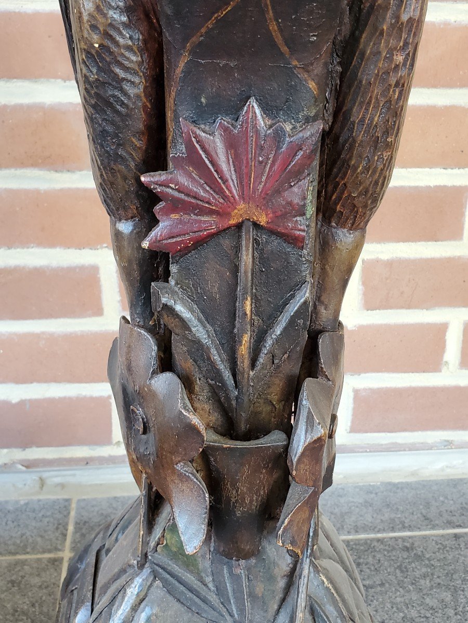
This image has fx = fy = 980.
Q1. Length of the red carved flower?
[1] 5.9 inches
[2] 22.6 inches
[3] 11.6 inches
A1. 1

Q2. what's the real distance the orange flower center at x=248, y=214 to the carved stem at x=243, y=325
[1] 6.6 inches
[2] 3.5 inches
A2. 2

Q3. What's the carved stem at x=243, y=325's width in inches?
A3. 0.5 inches

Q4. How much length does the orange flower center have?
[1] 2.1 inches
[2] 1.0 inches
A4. 2

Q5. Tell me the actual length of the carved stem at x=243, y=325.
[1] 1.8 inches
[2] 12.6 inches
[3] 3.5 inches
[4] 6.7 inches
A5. 4

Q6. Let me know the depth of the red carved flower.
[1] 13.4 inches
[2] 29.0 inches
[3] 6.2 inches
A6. 2

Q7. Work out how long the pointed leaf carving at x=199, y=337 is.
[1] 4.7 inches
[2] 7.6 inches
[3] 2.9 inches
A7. 1

